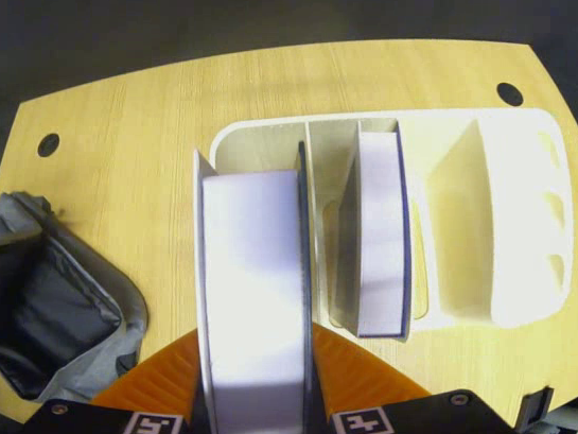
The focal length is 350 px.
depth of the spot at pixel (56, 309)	38.9 centimeters
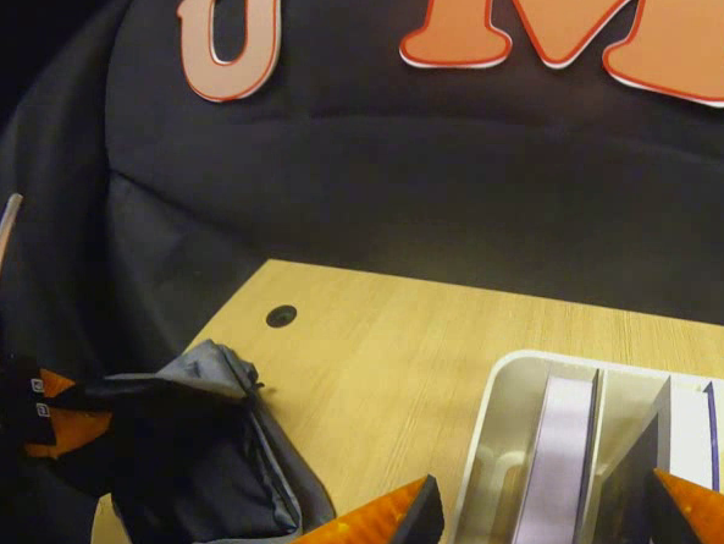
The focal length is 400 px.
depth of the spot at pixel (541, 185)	42.6 centimeters
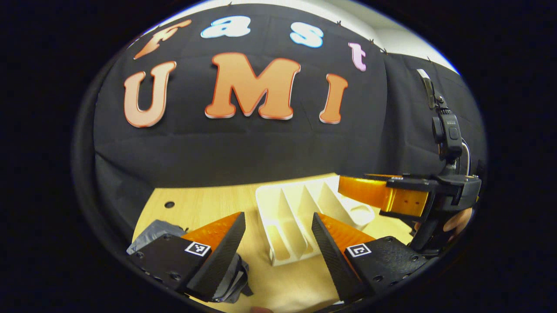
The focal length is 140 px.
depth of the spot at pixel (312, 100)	59.7 centimeters
